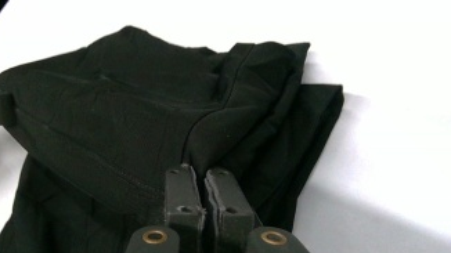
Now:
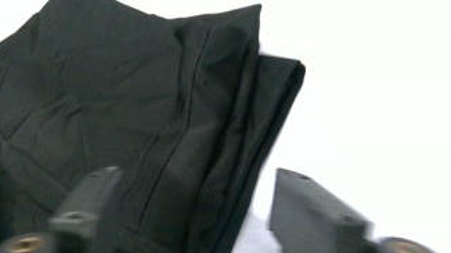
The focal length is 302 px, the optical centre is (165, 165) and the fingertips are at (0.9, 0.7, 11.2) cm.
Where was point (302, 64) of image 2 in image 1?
[343, 92]
